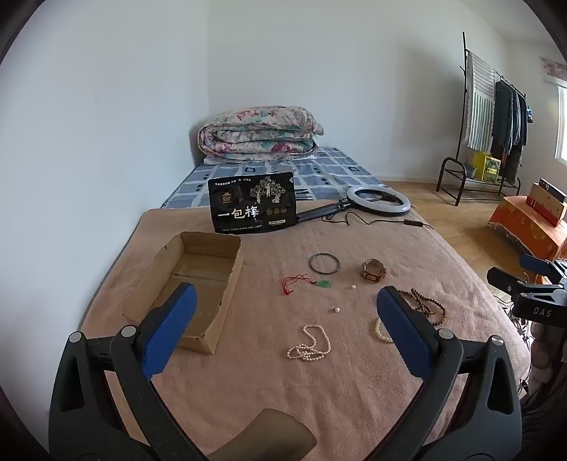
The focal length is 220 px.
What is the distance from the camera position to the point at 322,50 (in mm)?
1316

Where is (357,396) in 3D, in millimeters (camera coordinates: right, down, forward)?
(106, 252, 229)

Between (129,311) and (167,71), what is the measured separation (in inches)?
38.96

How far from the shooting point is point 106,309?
12.83 inches

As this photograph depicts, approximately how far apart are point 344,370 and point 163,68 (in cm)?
117.0

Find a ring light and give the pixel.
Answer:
(377, 200)

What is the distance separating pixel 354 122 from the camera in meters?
1.648

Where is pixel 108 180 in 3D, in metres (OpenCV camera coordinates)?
(-0.491, -0.120, 0.456)

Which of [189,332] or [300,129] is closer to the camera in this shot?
[189,332]

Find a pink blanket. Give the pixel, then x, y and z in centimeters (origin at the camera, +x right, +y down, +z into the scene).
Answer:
[283,390], at (-0.1, 24.1, 24.9)

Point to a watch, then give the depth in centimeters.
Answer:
(372, 270), 46.0 centimeters

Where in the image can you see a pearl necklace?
[307,349]

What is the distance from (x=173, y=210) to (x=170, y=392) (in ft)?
1.950

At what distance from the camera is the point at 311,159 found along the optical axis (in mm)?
1332

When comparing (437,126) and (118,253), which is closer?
(118,253)

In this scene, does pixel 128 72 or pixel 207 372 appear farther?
pixel 128 72

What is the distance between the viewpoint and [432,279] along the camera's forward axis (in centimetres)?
42.3

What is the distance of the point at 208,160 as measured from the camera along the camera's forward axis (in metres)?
1.219

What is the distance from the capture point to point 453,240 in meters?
1.092

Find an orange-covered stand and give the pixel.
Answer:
(528, 223)

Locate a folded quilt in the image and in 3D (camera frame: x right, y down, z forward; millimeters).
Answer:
(260, 133), at (-138, -526, 1195)

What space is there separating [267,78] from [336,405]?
1.828m

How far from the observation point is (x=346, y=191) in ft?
2.901
